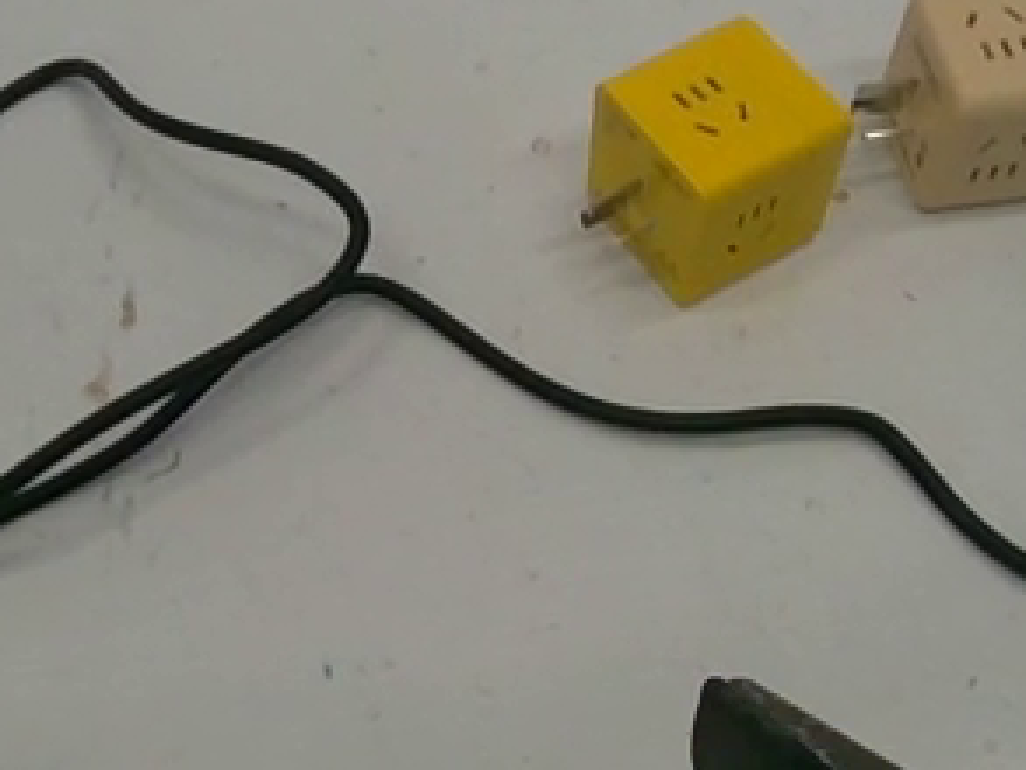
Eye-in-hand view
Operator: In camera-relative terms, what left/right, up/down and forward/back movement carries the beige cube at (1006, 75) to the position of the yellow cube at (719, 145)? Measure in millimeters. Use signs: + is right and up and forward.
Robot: (-94, -25, -7)
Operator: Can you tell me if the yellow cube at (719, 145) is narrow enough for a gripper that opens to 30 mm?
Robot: No.
